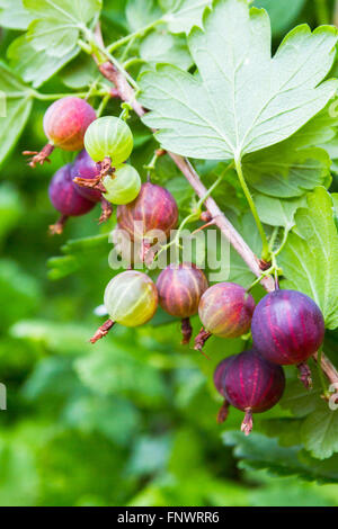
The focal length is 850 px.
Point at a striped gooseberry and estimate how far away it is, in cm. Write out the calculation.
Position in the image: (288, 329)
Edges: (275, 290), (307, 385)
Size in the image = sqrt((307 - 275)^2 + (385 - 290)^2) = 100 px
Real size ≈ 2.3 cm
Distance from the camera = focal length * real size / size in the image = 850 * 2.3 / 100 = 19.5 cm
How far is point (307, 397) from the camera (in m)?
0.22
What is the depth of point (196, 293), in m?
0.21
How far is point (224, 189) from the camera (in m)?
0.23
